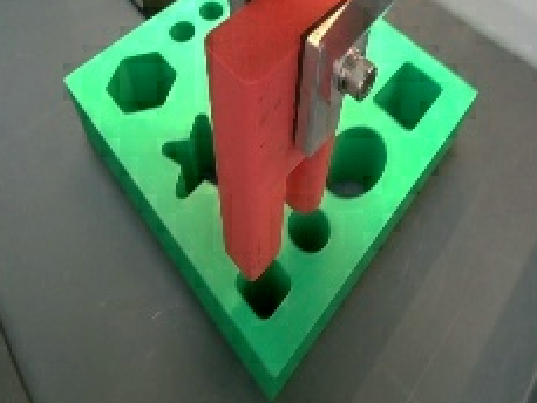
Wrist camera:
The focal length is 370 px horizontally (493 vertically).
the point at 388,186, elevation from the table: 4.9 cm
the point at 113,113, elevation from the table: 5.0 cm
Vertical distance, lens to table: 24.8 cm
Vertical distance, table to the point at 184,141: 4.8 cm
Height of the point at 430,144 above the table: 4.9 cm
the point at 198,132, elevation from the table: 4.0 cm
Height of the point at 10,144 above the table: 0.0 cm
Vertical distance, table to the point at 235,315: 5.0 cm
